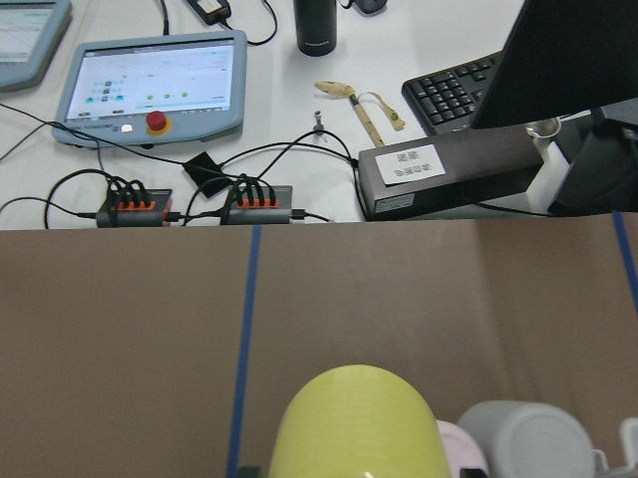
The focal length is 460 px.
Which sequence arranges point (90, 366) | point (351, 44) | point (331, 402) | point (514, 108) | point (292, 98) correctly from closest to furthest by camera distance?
point (331, 402)
point (90, 366)
point (514, 108)
point (292, 98)
point (351, 44)

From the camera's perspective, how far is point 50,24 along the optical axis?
2.698 ft

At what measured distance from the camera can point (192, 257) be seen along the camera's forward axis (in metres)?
0.513

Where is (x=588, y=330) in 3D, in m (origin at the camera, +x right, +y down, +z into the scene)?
(0.266, 0.092, 0.455)

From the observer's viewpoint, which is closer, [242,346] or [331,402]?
[331,402]

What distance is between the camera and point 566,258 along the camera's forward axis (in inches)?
19.33

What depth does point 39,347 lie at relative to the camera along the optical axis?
1.557 ft

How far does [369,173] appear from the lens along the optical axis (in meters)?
0.598

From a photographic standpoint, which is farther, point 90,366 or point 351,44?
point 351,44

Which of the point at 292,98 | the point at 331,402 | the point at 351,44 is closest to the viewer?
the point at 331,402

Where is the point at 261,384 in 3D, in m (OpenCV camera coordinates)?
(-0.057, 0.143, 0.446)

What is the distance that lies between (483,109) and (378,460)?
1.500 ft

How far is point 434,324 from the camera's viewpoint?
1.528 feet

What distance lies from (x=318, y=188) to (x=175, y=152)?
0.759 feet

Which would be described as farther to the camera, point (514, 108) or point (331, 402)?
point (514, 108)

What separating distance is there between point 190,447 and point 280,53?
0.643 meters

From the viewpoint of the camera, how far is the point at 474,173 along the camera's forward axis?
590 millimetres

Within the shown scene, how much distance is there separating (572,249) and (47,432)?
561 mm

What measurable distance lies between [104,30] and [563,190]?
82.7 cm

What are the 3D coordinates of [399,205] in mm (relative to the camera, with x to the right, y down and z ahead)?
(104, -42, 605)

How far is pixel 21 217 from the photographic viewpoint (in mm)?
670

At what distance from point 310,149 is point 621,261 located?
428 mm

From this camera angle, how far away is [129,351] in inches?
18.42
